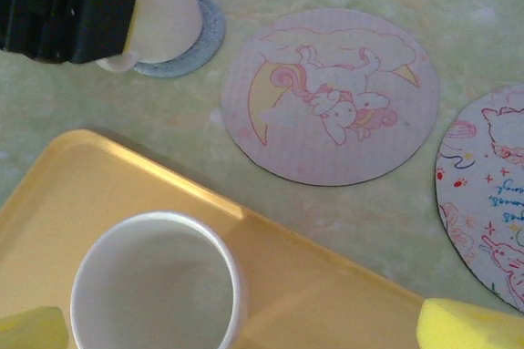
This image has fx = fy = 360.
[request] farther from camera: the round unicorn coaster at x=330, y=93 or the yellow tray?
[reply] the round unicorn coaster
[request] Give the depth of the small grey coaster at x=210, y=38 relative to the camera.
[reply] around 13.3 inches
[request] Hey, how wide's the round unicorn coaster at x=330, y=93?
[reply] around 7.1 inches
